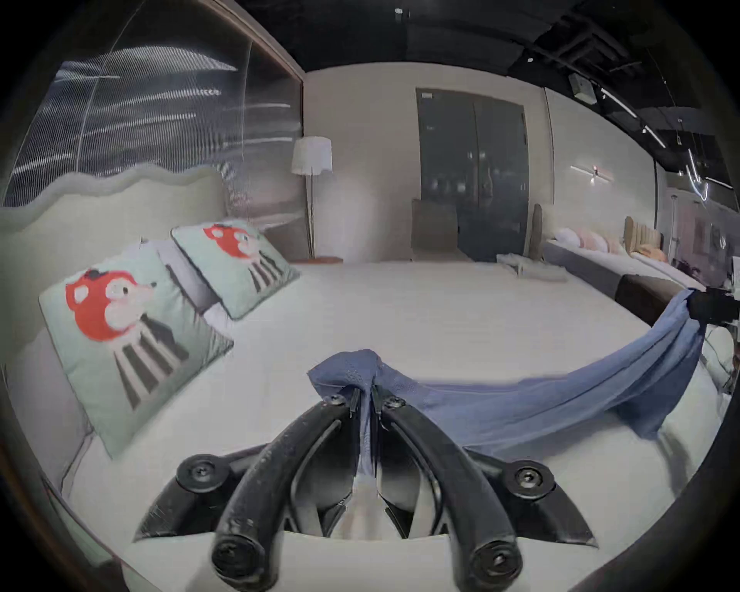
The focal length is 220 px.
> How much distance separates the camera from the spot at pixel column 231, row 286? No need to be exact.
62 cm
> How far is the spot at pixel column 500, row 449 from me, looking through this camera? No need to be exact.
20 cm
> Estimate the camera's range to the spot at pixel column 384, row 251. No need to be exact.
261 cm
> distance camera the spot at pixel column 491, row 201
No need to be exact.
228 cm
